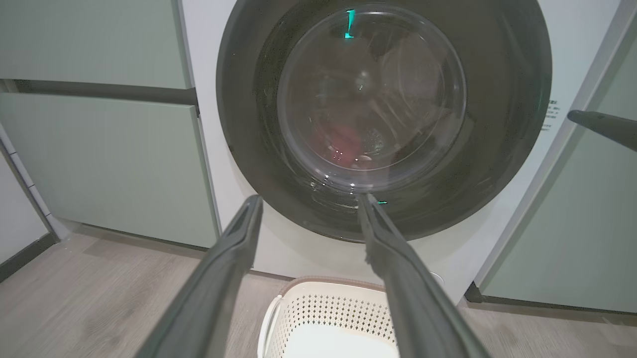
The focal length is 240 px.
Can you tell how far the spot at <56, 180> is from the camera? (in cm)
around 66.2 centimeters
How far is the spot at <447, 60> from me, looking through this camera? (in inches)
around 13.5 inches
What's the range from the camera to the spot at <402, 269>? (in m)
around 0.069 meters
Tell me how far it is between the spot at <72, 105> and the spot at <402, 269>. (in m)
around 0.733 meters
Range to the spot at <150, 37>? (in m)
around 0.398 meters
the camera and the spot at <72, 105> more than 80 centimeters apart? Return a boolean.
false
